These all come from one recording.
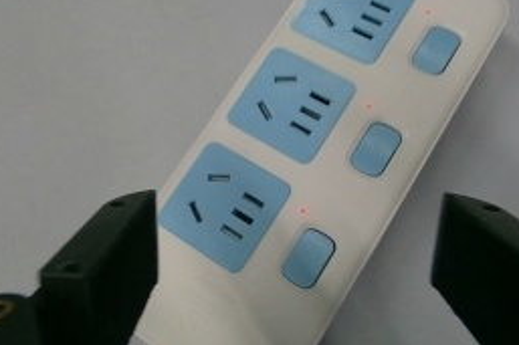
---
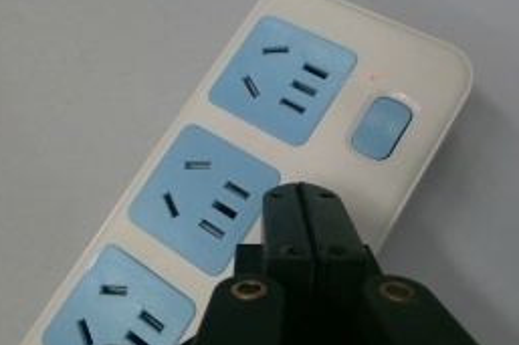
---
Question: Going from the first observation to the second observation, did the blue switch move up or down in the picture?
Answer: up

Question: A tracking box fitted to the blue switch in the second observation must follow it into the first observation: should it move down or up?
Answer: down

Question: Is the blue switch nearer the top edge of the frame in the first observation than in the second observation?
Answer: no

